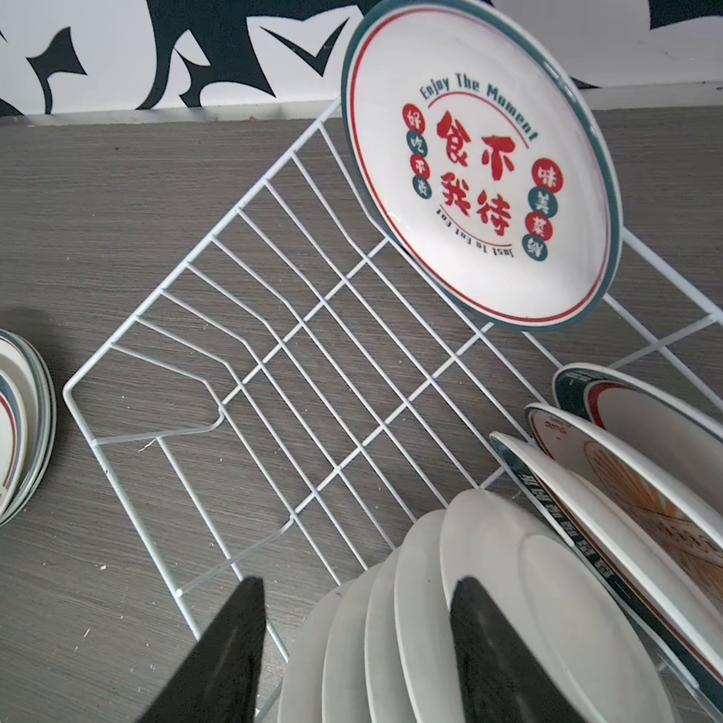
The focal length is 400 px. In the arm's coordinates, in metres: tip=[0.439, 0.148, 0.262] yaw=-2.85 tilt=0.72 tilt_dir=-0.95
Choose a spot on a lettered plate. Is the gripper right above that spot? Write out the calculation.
Lettered plate: pixel (477, 169)
Going straight down, the gripper lands at: (448, 499)
Gap right in the picture ≈ 0.032 m
Gap up in the picture ≈ 0.180 m
Picture right, in the arm's axes = (cos(yaw), sin(yaw)) = (cos(-2.85), sin(-2.85)) = (-0.958, -0.287)
Picture up, in the arm's axes = (-sin(yaw), cos(yaw)) = (0.287, -0.958)
Move = gap right × picture right + gap up × picture up = 0.032 × (-0.958, -0.287) + 0.180 × (0.287, -0.958) = (0.021, -0.182) m
Goal = tip + move = (0.439, 0.148) + (0.021, -0.182) = (0.460, -0.034) m
Distance to move = √(0.021² + (-0.182)²) = 0.183 m
Lined up (within 0.02 m)? 0.183 ≥ 0.02, so no
